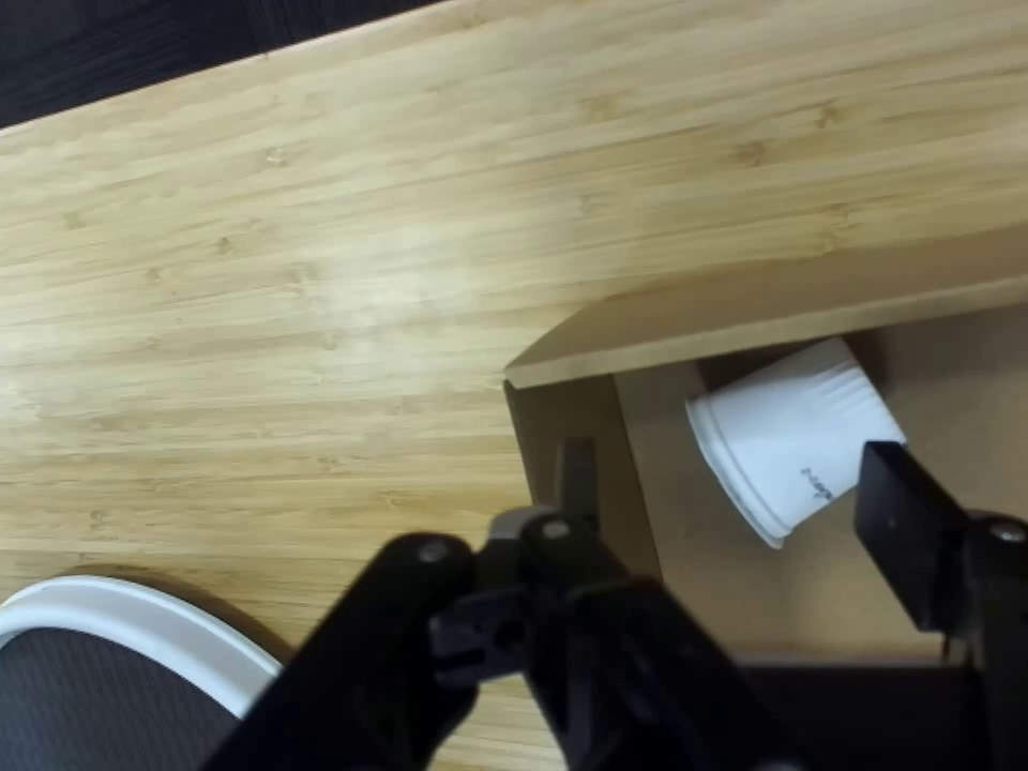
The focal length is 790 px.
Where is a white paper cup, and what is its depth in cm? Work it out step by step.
Pixel: (784, 426)
Edges: (721, 483), (871, 385)
Size in the image = √((871 - 721)² + (483 - 385)²) = 179 px
Real size ≈ 4.7 cm
Distance from the camera = focal length × real size / size in the image = 790 × 4.7 / 179 = 20.7 cm
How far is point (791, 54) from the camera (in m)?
0.21
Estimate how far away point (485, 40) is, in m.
0.24
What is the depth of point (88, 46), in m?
1.25
